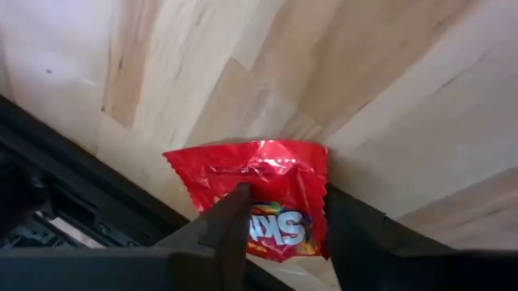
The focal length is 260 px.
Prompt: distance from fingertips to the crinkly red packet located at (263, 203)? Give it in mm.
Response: about 10 mm

